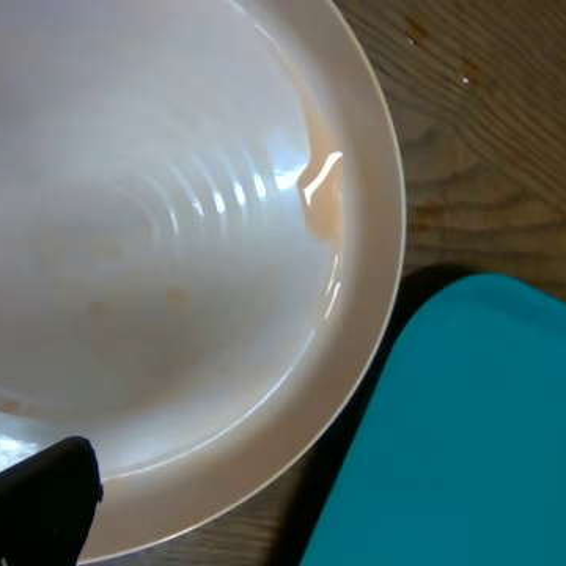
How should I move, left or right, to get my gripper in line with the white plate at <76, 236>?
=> left
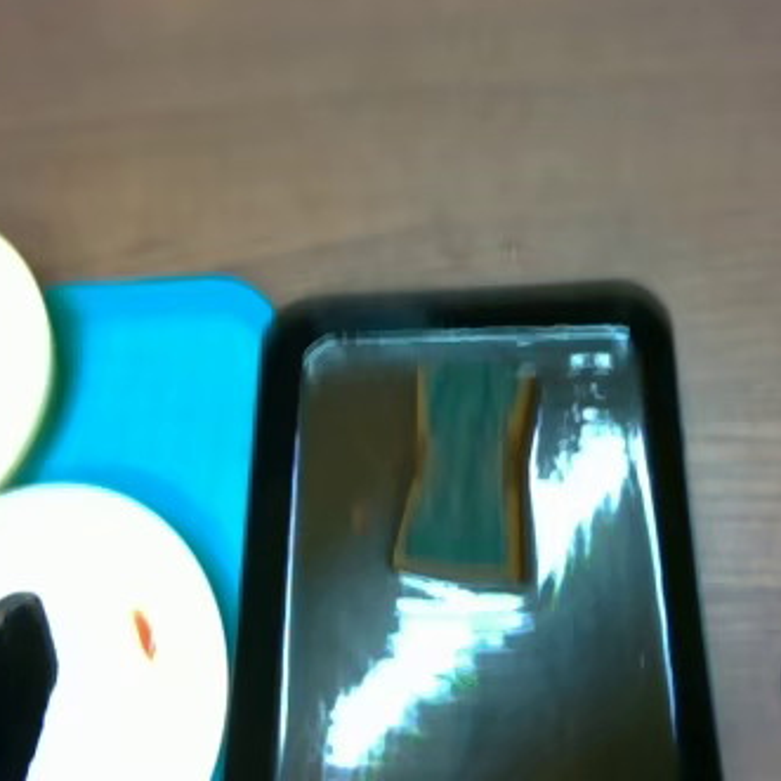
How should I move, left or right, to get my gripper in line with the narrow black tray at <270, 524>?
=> left
